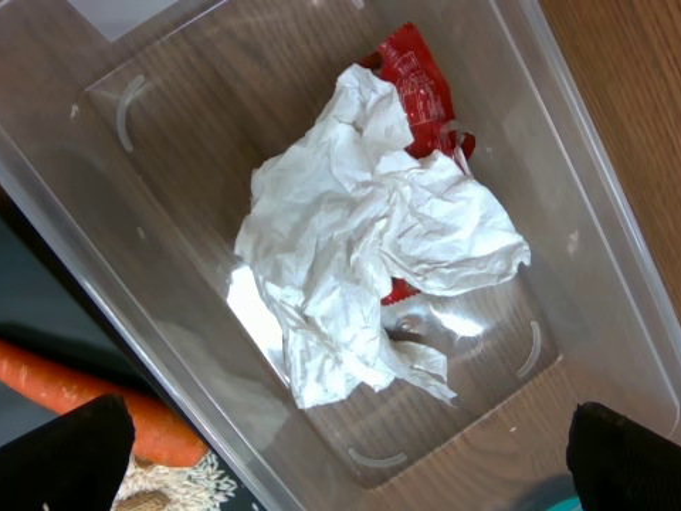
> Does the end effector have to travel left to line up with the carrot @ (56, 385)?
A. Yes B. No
A.
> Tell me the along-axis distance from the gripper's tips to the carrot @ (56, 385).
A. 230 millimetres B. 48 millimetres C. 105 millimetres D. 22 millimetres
C.
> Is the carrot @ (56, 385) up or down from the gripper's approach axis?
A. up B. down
B.
